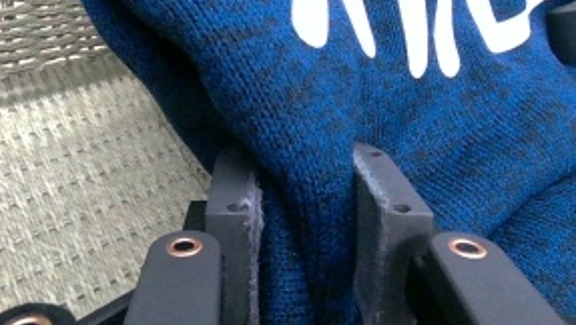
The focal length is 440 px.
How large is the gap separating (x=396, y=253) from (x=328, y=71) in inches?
1.50

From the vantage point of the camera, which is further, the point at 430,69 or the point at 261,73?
the point at 430,69

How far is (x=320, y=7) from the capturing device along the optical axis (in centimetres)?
9.1

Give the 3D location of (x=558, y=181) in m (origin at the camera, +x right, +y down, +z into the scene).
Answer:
(0.091, 0.006, 0.152)

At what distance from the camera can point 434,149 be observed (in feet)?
0.401

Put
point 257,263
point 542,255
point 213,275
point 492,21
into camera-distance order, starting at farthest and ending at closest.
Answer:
point 492,21 > point 542,255 > point 257,263 > point 213,275

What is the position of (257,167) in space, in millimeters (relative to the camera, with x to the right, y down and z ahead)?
(-6, 1, 91)

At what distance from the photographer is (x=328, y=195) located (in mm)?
89

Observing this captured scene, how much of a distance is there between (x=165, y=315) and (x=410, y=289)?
0.041 metres

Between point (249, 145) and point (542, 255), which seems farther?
point (542, 255)

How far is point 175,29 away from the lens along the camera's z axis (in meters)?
0.077

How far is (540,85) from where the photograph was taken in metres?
0.152

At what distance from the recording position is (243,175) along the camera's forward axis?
0.086 meters

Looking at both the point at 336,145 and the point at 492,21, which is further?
the point at 492,21

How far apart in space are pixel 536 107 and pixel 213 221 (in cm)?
12.1

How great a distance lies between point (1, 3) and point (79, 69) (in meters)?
0.078

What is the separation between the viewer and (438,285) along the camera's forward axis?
2.56 inches

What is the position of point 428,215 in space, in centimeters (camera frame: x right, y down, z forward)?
(2.3, 0.9, 7.4)

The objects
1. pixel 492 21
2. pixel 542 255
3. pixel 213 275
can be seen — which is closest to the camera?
pixel 213 275

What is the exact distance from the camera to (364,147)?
0.328 feet

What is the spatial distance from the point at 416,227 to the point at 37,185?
285 mm

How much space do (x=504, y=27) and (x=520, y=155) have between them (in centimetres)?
4.5

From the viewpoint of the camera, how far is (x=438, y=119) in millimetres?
125
